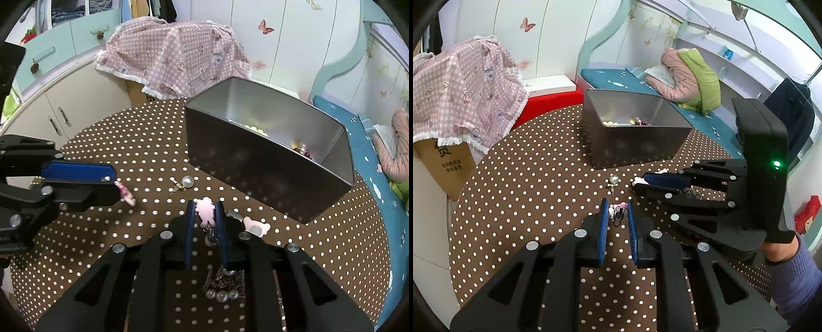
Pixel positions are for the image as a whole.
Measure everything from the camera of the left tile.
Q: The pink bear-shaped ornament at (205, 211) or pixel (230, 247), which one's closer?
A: Pixel (230, 247).
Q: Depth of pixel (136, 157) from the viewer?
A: Approx. 17.0 cm.
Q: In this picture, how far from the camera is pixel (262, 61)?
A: Approx. 101.6 cm.
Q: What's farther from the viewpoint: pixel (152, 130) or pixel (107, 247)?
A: Pixel (152, 130).
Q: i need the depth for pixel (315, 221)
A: Approx. 12.3 cm.
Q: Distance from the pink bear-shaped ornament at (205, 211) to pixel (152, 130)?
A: Approx. 13.5 cm.
